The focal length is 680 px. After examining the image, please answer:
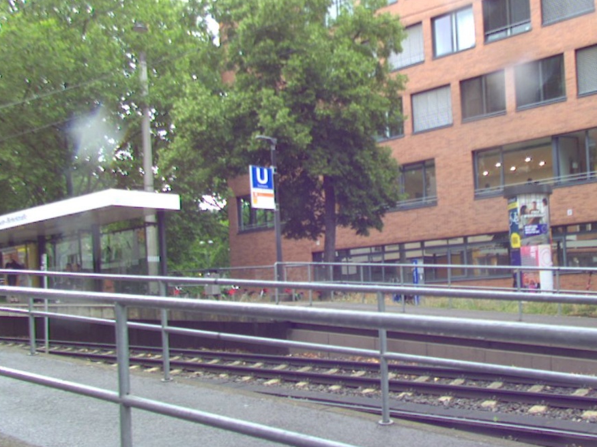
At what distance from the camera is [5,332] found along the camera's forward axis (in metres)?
24.2

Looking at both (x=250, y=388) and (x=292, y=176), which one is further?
(x=292, y=176)

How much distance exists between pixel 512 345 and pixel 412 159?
22453 millimetres

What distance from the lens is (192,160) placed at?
74.5 ft

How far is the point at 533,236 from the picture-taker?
2187 cm

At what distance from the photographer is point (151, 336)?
18502 mm

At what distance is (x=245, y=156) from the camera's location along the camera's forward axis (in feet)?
79.7

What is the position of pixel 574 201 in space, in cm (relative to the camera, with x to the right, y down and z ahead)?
(1142, -91, 2745)

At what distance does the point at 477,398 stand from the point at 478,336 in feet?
9.65

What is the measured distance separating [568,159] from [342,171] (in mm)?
13312

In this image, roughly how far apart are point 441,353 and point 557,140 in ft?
63.4

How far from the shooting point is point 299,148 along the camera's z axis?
831 inches

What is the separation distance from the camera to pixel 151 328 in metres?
18.5

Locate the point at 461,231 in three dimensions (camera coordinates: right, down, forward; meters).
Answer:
(7.53, 0.33, 30.92)

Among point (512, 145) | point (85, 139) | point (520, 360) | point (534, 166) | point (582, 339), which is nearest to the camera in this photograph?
point (582, 339)

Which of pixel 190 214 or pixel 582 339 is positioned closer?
pixel 582 339

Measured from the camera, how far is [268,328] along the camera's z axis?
1551cm

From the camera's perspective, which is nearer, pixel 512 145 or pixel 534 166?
pixel 512 145

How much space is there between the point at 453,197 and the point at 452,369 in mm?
20756

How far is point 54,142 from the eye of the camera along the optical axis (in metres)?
37.3

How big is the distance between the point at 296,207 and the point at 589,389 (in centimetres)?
1767

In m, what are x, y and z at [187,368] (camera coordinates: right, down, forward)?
(-2.05, 2.66, 12.76)

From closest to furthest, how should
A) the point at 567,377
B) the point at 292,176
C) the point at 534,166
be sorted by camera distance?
1. the point at 567,377
2. the point at 292,176
3. the point at 534,166
